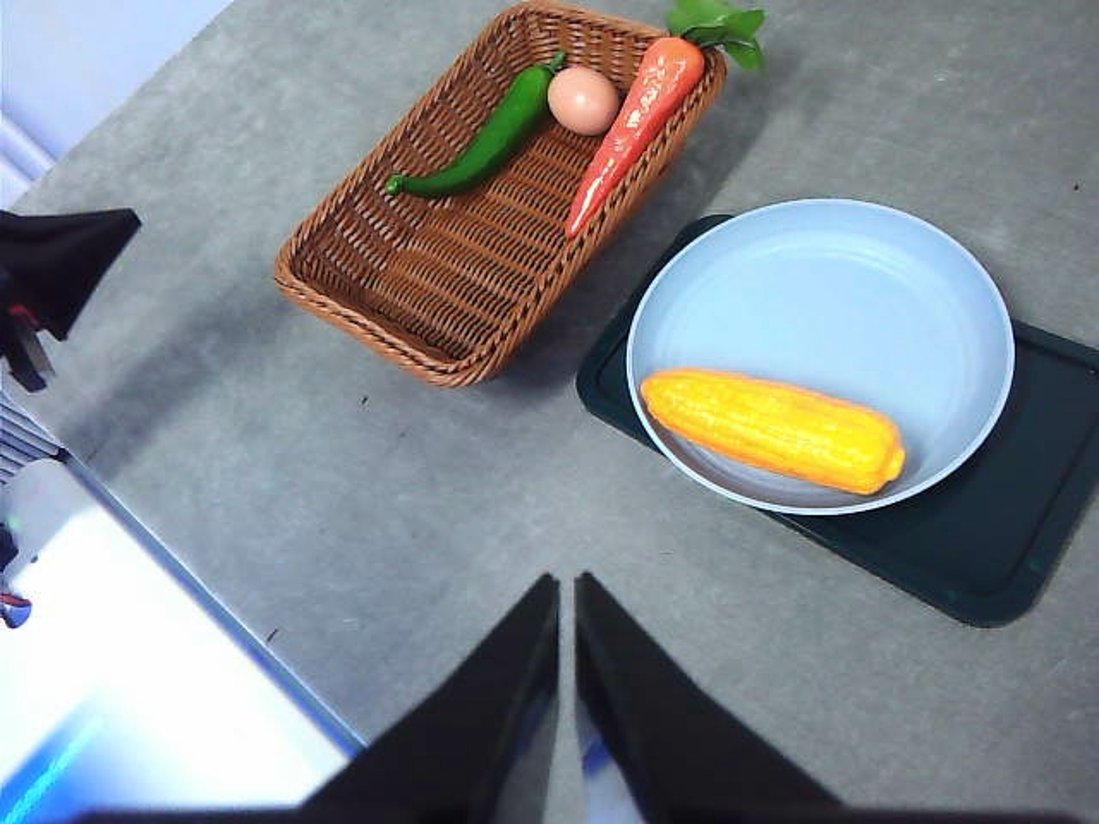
the corn width estimate:
4.5cm.
longest extent of the corn:
13.7cm.
farther target (the black tray, the carrot):
The carrot.
closer to viewer the light blue plate vs the egg:
The light blue plate.
